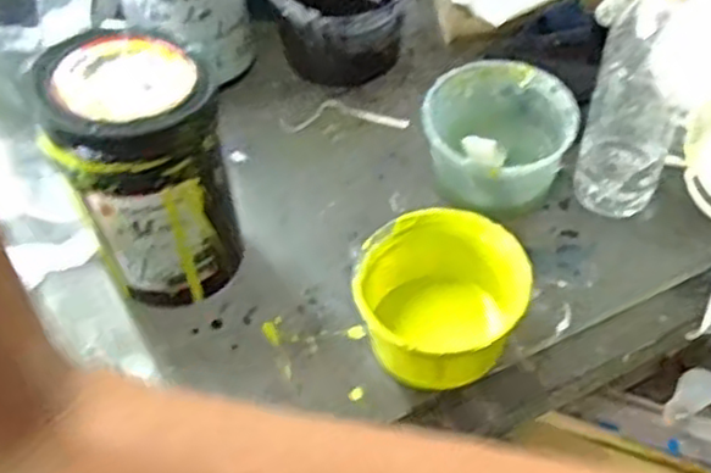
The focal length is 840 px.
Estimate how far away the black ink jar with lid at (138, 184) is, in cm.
56.9
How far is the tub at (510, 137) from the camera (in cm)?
66.2
